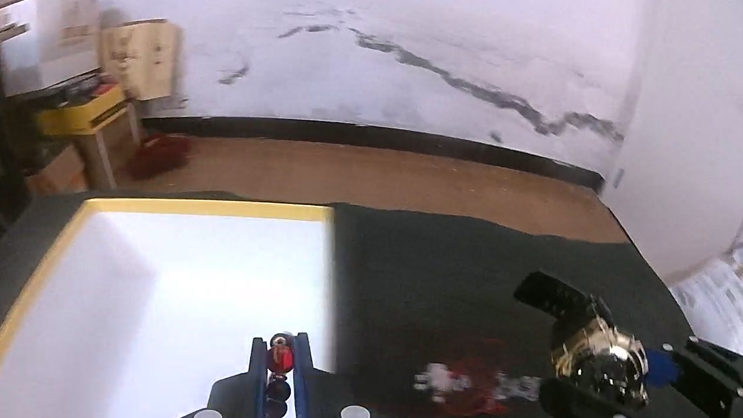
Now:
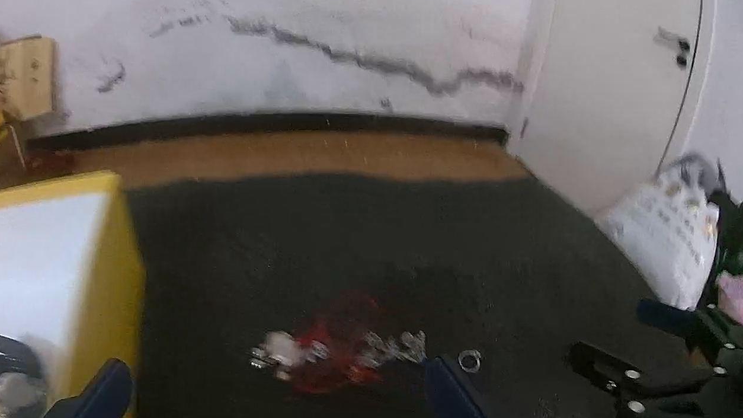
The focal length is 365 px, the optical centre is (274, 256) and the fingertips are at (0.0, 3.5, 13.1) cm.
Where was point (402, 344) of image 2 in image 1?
[522, 384]
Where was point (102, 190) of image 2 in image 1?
[321, 220]
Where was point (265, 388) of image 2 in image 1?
[423, 408]
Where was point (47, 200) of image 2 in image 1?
[248, 216]
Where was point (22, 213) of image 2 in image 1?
[213, 221]
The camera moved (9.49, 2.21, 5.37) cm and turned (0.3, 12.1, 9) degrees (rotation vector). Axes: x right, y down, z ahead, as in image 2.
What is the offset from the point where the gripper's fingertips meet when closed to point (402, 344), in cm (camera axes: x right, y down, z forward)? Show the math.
Same point in image 1: (522, 384)
Lens distortion: too large to triangulate
Depth: about 28.1 cm
Right of the camera: about 10.5 cm
Down from the camera: about 7.2 cm
From the fingertips = (right, down, depth) - fingertips = (10.5, 7.2, 28.1) - (0.0, 3.5, 13.1) = (10.5, 3.7, 15.0) cm
Would closing now pinch that exact spot? no
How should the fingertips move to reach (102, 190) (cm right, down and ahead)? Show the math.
Same point in image 1: (321, 220)
Lens distortion: too large to triangulate
Depth: about 25.9 cm
Right of the camera: about -13.4 cm
Down from the camera: about -5.2 cm
From the fingertips = (right, down, depth) - fingertips = (-13.4, -5.2, 25.9) - (0.0, 3.5, 13.1) = (-13.4, -8.7, 12.8) cm
Would closing now pinch that exact spot? no
